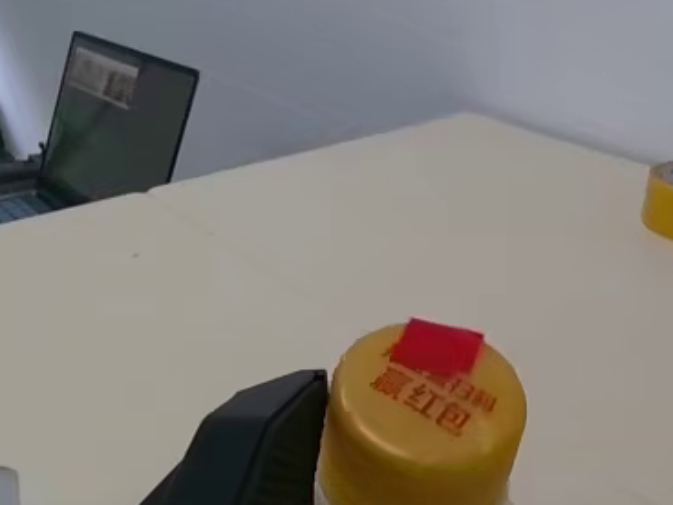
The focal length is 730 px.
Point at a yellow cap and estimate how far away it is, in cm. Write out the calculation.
Location: (417, 456)
Edges: (326, 422), (512, 462)
Size in pixels = √((512 − 326)² + (462 − 422)²) = 190 px
Physical size ≈ 2.6 cm
Distance from the camera = focal length × physical size / size in pixels = 730 × 2.6 / 190 = 10.0 cm
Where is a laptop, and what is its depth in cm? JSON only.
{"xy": [125, 99], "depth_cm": 88.9}
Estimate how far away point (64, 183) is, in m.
0.93
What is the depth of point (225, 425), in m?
0.08
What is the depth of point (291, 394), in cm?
8.7
